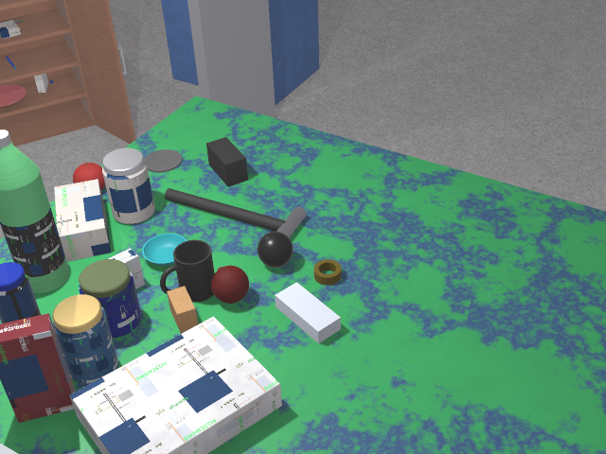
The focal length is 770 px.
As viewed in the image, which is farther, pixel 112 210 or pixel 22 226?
pixel 112 210

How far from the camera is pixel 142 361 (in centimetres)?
119.8

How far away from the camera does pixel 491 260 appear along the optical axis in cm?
143.4

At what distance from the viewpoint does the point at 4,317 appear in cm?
126.9

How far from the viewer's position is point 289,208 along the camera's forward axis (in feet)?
5.179

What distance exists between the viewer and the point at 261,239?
1.414m

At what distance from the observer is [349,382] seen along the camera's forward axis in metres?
1.220

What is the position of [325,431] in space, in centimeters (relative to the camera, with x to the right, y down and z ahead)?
(3.3, 30.5, 114.9)

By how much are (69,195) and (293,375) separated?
0.615 m

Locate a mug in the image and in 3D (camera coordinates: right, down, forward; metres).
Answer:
(192, 272), at (-0.190, 0.079, 1.330)

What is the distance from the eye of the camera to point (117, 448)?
1074mm

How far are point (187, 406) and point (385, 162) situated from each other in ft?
2.566

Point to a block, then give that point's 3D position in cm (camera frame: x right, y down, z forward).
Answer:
[227,162], at (-15.8, -13.6, 161.5)

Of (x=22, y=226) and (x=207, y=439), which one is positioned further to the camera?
(x=22, y=226)

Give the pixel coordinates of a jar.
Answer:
(84,338)

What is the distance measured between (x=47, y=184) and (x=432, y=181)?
5.580ft

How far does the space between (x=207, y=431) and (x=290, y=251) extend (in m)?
0.413

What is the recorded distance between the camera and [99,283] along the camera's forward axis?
1.257 metres

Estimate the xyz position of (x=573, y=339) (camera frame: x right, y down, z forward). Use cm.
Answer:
(44.7, 18.6, 127.6)

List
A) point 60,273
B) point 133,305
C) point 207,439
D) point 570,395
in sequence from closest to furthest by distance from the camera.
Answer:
1. point 207,439
2. point 570,395
3. point 133,305
4. point 60,273

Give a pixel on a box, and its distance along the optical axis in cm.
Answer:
(81, 219), 146.8 cm
